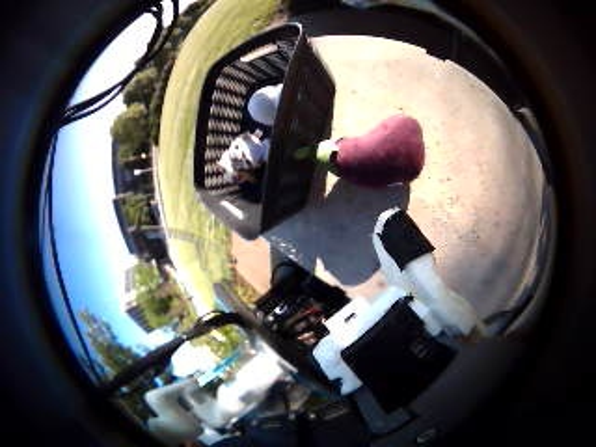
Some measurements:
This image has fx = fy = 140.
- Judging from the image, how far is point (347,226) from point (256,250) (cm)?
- It's about 139.2 centimetres.
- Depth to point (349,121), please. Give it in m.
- Depth: 0.210 metres.
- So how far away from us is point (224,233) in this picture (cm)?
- About 186.0 centimetres.
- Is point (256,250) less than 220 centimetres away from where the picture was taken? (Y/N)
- Y
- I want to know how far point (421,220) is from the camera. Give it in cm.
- I'd estimate 18.5 centimetres.
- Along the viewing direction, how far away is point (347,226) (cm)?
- It's roughly 27.3 centimetres from the lens.
